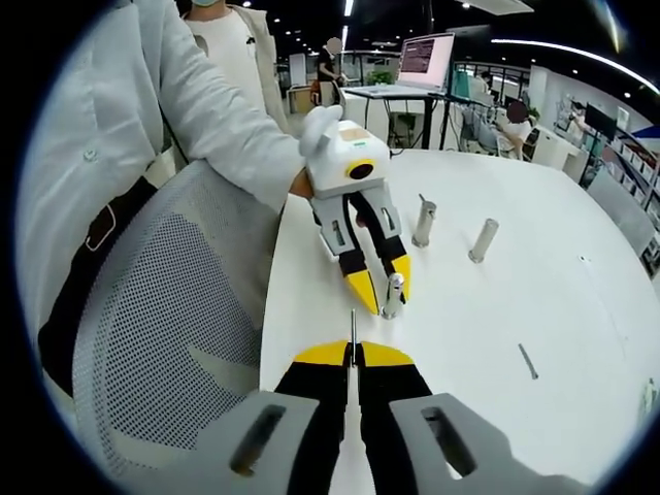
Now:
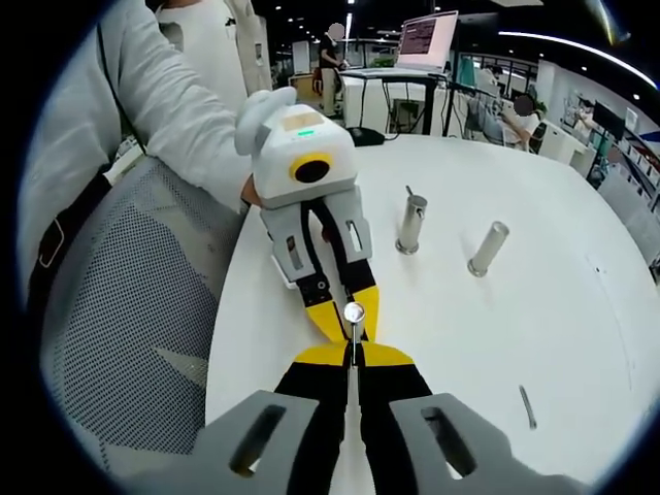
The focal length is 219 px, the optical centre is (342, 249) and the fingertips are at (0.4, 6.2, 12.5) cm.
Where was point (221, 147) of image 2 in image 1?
[270, 150]
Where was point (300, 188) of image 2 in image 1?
[349, 183]
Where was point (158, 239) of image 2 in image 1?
[195, 240]
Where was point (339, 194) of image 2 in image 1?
[373, 189]
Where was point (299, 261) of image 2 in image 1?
[342, 239]
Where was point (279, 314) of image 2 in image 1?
[317, 293]
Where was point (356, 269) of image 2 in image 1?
[390, 244]
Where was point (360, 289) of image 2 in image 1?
[395, 258]
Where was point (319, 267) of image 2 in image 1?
[357, 244]
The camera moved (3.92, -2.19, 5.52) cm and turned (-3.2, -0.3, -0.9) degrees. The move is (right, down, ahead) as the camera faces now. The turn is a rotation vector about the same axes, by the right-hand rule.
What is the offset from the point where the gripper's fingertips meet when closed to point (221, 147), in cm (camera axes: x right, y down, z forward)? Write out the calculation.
Same point in image 1: (270, 150)
Lens distortion: too large to triangulate
Estimated depth ≈ 20.7 cm
Right of the camera ≈ -14.2 cm
Down from the camera ≈ -11.8 cm
Offset = (right, down, depth) - fingertips = (-14.2, -11.8, 20.7) - (0.4, 6.2, 12.5) = (-14.6, -18.0, 8.2) cm
Between the fingers? no
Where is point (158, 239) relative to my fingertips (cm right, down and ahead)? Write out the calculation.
Same point in image 1: (195, 240)
Lens distortion: too large to triangulate
Estimated depth ≈ 18.0 cm
Right of the camera ≈ -20.7 cm
Down from the camera ≈ -1.1 cm
Offset = (right, down, depth) - fingertips = (-20.7, -1.1, 18.0) - (0.4, 6.2, 12.5) = (-21.1, -7.3, 5.5) cm
Between the fingers? no
